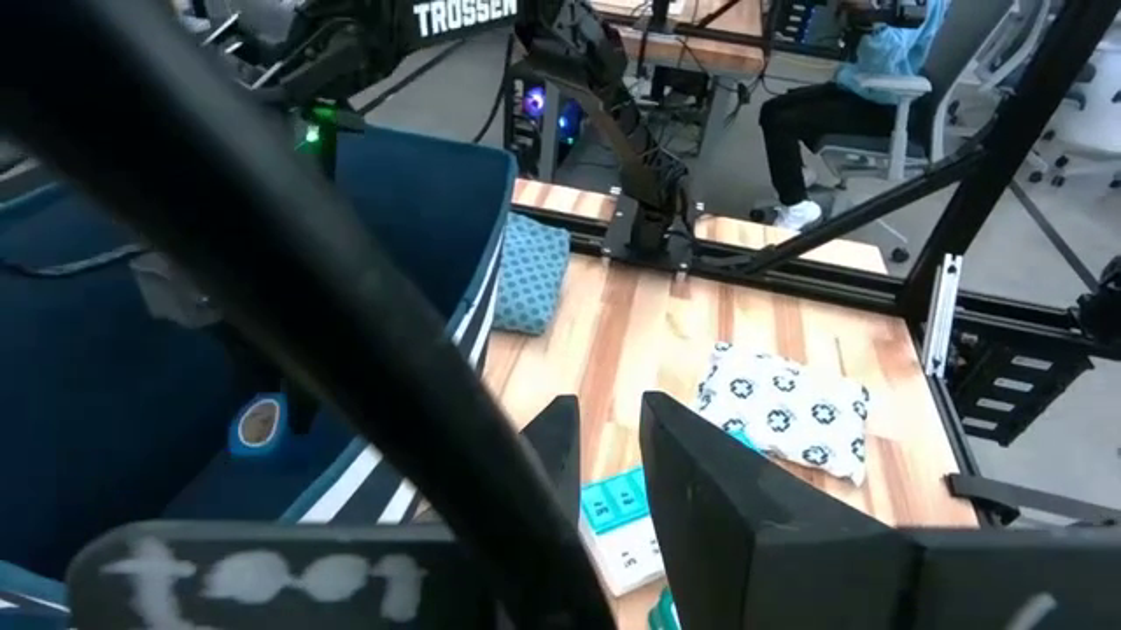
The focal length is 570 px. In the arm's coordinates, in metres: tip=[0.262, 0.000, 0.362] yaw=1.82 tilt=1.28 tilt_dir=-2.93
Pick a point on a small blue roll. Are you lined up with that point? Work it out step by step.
Small blue roll: pixel (258, 427)
Going straight down, the gripper lands: below the image
Gap right in the image ≈ -0.206 m
Gap up in the image ≈ 0.206 m
Image right, in the arm's axes = (cos(yaw), sin(yaw)) = (cos(1.82), sin(1.82)) = (-0.247, 0.969)
Image up, in the arm's axes = (-sin(yaw), cos(yaw)) = (-0.969, -0.247)
Move = gap right · image right + gap up · image up = -0.206 · (-0.247, 0.969) + 0.206 · (-0.969, -0.247) = (-0.149, -0.250) m
Target = tip + move = (0.262, 0.000) + (-0.149, -0.250) = (0.113, -0.250) m
Distance to move = √((-0.149)² + (-0.250)²) = 0.291 m
Lined up (within 0.02 m)? 0.291 ≥ 0.02, so no
